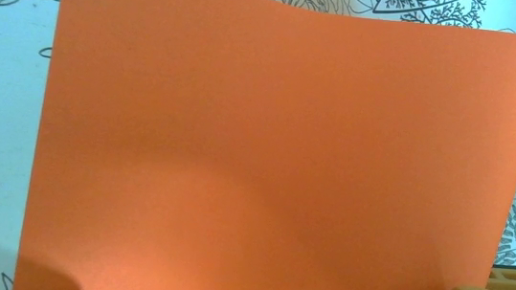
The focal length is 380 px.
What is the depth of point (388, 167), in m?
0.103
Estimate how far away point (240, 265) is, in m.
0.109
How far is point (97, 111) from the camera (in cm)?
8.5
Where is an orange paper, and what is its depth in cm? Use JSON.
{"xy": [270, 184], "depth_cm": 10.7}
